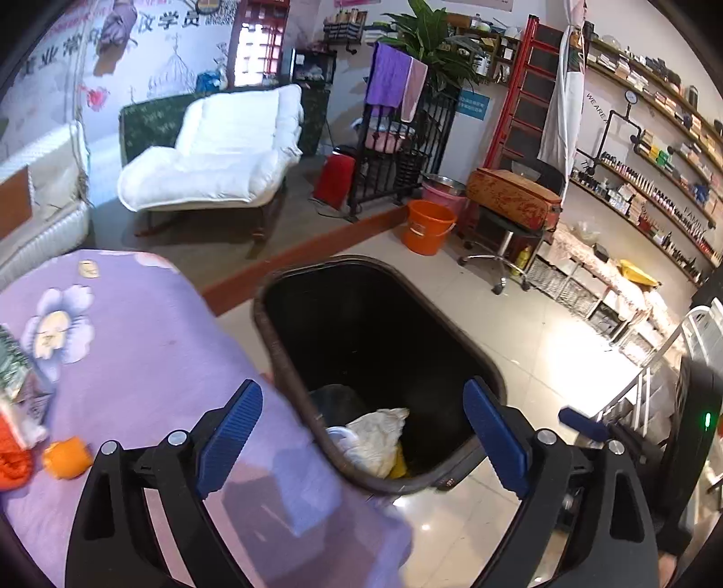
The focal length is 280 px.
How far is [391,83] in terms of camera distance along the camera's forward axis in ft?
3.361

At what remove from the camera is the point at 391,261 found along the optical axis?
4.972 ft

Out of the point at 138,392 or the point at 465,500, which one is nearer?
the point at 138,392

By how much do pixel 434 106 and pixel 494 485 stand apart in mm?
2309

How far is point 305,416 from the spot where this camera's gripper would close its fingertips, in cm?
10.5

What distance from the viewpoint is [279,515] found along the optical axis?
4.59 inches

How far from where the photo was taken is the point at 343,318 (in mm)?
449

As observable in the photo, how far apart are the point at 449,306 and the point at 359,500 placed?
1.235 metres

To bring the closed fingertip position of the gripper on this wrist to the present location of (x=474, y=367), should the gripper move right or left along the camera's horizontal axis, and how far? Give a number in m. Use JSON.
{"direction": "right", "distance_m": 0.128}

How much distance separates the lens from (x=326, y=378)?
1.781ft

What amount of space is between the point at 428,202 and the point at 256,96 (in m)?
1.307

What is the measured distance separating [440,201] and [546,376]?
4.125ft

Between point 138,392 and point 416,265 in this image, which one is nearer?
point 138,392

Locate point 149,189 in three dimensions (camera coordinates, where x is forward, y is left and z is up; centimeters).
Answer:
(79.9, 86.3, 46.4)

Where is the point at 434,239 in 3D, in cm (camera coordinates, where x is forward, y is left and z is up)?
(155.4, -41.3, 37.5)

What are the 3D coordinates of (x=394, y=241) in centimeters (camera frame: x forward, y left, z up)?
(169.3, -19.6, 39.2)

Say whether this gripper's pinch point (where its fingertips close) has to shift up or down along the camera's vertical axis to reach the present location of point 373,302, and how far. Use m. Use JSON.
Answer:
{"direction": "up", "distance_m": 0.037}

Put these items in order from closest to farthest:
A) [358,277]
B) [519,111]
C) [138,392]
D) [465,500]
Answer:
1. [138,392]
2. [358,277]
3. [465,500]
4. [519,111]

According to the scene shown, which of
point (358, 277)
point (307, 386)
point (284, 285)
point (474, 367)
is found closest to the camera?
point (474, 367)

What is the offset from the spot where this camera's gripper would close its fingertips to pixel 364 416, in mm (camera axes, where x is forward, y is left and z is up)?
(306, -2, -152)

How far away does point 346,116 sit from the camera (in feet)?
7.291

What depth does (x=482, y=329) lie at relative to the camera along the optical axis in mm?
1228

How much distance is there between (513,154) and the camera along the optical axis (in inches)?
56.11

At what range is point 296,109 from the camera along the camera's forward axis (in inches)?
52.67

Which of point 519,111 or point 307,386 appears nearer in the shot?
point 307,386

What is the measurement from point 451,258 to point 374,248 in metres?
0.497

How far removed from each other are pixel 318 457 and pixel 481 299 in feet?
4.606
